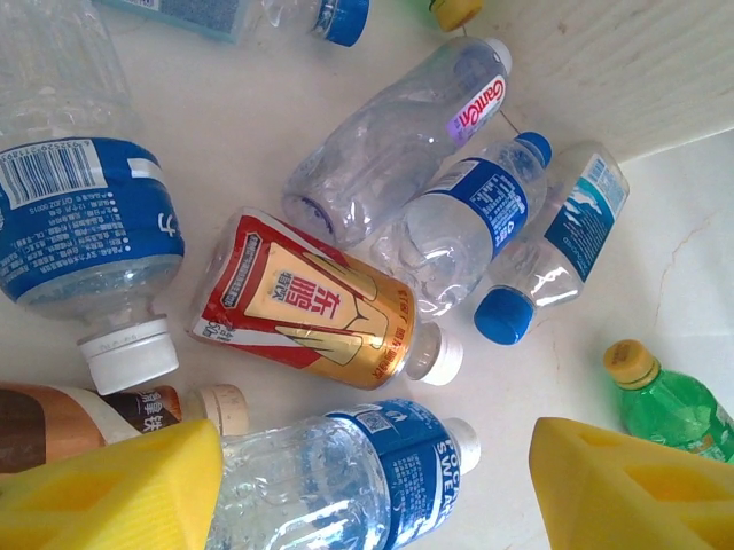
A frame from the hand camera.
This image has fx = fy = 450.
**Question:** I want the one farther from the camera, the spot at (631, 432) or the spot at (165, 311). Answer in a sentence.
**Answer:** Between the spot at (631, 432) and the spot at (165, 311), the object deeper in the scene is the spot at (631, 432).

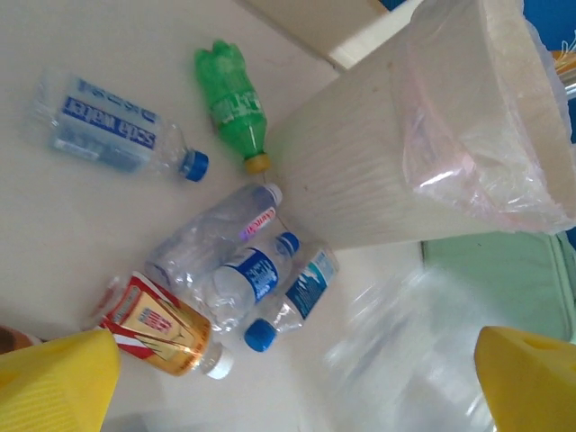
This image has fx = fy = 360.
**Question:** I want the one farther from the camera, the spot at (509, 290) or the spot at (216, 309). Answer in a sentence.
**Answer:** Between the spot at (509, 290) and the spot at (216, 309), the object deeper in the scene is the spot at (509, 290).

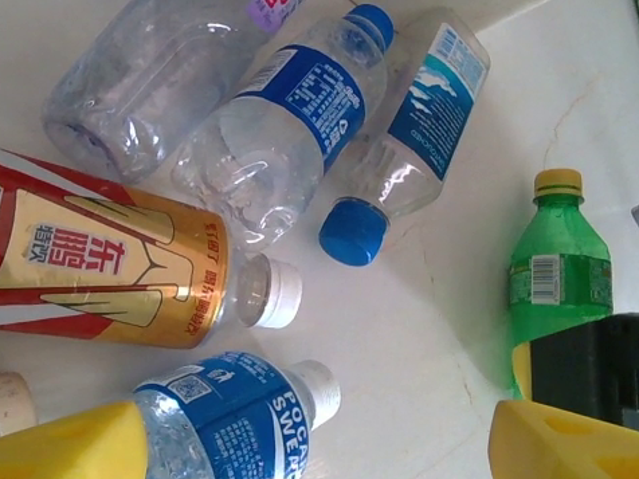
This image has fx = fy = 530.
**Question:** I want the one farther from the camera, the spot at (322, 239) or the spot at (234, 259). Answer in a sentence.
**Answer:** Between the spot at (322, 239) and the spot at (234, 259), the object deeper in the scene is the spot at (322, 239).

